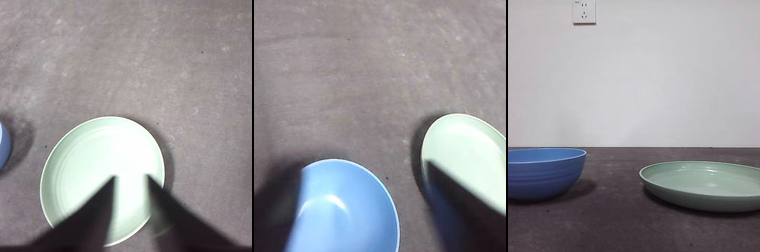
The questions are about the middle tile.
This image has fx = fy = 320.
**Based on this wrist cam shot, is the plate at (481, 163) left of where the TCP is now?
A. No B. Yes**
A

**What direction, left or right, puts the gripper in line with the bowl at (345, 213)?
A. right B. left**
B

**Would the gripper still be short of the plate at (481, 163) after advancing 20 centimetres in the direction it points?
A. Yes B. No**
A

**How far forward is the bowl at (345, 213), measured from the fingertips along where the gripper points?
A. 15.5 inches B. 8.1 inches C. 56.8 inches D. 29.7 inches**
B

